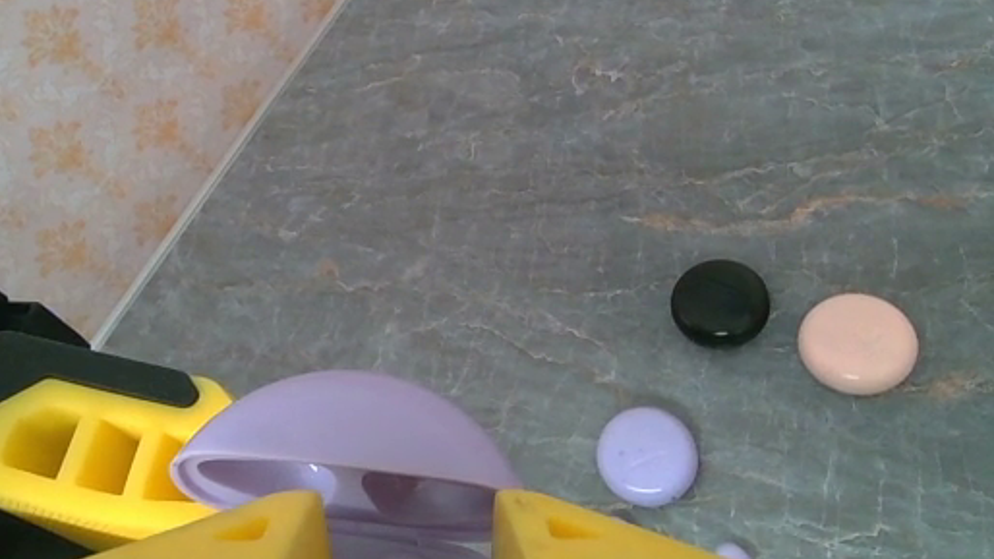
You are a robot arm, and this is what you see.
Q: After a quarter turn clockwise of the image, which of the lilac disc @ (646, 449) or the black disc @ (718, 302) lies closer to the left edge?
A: The lilac disc
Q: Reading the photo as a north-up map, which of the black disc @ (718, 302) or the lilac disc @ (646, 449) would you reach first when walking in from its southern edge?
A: The lilac disc
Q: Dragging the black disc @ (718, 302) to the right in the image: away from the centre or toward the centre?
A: Away from the centre
